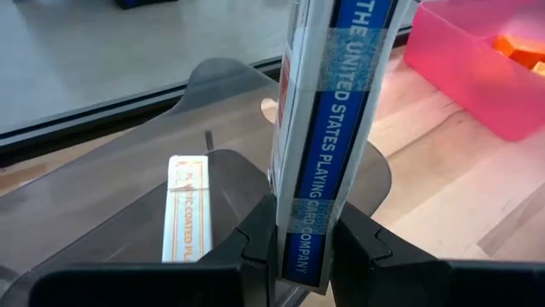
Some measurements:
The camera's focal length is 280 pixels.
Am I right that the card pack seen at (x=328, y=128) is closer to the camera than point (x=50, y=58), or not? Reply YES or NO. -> YES
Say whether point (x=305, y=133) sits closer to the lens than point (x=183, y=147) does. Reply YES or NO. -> YES
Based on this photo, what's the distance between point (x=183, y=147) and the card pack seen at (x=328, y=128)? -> They're about 0.182 m apart.
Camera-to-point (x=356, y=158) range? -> Roughly 0.070 m.
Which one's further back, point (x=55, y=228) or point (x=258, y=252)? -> I think point (x=55, y=228).
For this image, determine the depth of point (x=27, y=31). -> That's 1.648 m.
